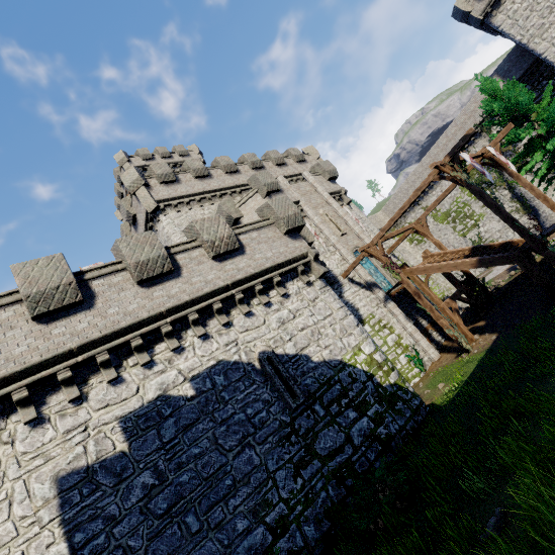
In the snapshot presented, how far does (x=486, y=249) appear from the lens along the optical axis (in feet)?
59.6

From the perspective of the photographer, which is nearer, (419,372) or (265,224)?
(265,224)

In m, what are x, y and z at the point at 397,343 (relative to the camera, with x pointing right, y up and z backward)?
(7.56, -4.06, -20.35)

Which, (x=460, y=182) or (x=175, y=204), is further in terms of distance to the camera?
(x=175, y=204)

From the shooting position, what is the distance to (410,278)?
19635 mm

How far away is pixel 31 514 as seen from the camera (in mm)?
7914

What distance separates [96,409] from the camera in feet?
31.1

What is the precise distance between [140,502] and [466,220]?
145 feet

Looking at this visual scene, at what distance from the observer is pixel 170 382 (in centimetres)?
1054

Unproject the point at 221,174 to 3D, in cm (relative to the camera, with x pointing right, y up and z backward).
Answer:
(-490, 922, -2835)

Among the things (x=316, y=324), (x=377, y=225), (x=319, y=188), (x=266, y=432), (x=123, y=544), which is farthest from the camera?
(x=377, y=225)

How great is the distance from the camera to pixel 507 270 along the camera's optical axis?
95.4 ft

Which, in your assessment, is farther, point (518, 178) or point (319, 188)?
point (319, 188)

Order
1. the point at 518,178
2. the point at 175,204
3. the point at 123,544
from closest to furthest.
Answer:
1. the point at 123,544
2. the point at 518,178
3. the point at 175,204

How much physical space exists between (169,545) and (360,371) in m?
8.23

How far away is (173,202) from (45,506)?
20.0 m

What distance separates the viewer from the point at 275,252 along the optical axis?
14.7 metres

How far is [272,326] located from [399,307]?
1262cm

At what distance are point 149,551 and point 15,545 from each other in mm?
2827

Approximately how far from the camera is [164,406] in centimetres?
1011

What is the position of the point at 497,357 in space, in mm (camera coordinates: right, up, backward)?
(9010, -3224, -13193)

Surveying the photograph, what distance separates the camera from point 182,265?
41.2 ft

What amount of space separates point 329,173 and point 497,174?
2311 cm
